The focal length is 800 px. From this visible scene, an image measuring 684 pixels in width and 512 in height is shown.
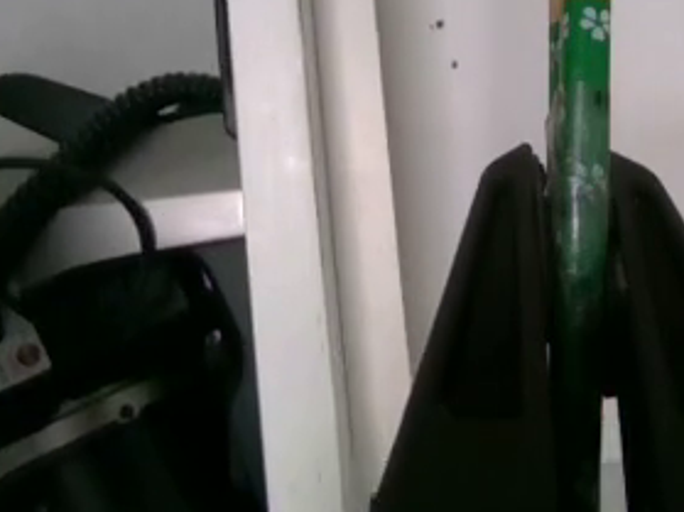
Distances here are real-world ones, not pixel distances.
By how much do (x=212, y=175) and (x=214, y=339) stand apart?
0.112 meters

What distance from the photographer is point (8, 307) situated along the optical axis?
1.731ft

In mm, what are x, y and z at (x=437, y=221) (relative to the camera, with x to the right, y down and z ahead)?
(42, -15, 354)

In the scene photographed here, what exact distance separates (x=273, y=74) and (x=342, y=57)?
0.107 ft

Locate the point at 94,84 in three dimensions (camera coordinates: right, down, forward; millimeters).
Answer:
(-212, -151, 739)

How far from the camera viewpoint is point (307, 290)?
0.648 feet

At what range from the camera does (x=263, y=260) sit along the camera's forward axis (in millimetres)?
198

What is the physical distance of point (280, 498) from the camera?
19.9cm

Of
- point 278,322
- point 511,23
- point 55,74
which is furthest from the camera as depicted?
point 55,74

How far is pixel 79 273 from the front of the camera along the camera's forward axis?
512 millimetres

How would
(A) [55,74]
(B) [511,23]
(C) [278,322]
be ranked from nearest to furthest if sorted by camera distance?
(C) [278,322], (B) [511,23], (A) [55,74]

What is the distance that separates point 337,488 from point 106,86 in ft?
2.013

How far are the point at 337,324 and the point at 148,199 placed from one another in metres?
0.314

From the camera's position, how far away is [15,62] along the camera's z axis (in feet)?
2.441

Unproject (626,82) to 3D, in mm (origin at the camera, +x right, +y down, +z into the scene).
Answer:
(133, -83, 356)

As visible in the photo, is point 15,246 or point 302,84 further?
point 15,246

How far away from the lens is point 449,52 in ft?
1.204

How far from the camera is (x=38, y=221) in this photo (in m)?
0.492

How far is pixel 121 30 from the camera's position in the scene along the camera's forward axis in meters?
0.733

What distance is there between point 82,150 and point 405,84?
21.8cm

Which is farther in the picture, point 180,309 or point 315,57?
point 180,309

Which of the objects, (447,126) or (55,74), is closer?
(447,126)

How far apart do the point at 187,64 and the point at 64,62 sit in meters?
0.103
